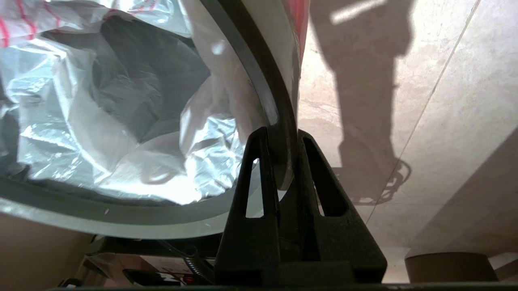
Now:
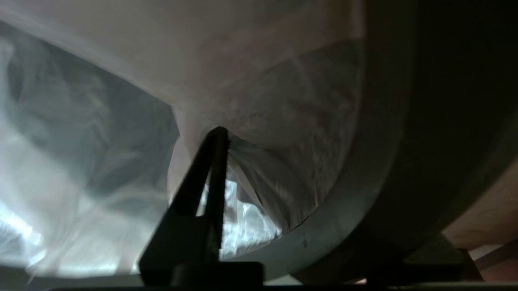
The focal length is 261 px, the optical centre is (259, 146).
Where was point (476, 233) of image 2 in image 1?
[495, 236]
